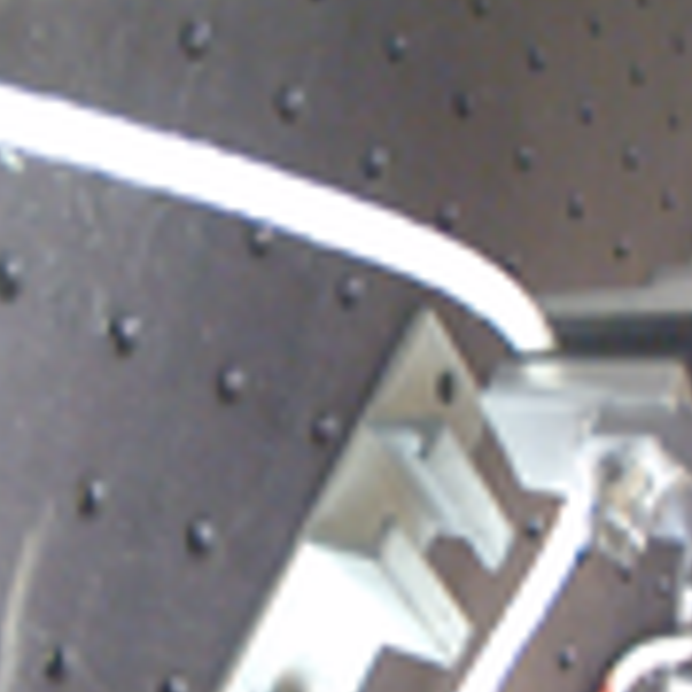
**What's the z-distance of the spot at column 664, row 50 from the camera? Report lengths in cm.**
Around 27.5 centimeters.

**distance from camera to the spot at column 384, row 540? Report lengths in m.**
I'd estimate 0.156 meters.

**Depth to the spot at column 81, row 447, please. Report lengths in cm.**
Roughly 14.6 centimeters from the viewpoint.

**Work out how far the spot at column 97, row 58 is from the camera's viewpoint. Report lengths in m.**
0.151 meters, roughly.

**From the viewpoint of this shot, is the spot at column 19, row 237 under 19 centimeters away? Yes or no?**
Yes

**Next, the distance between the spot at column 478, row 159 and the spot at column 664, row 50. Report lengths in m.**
Straight line: 0.111 meters.

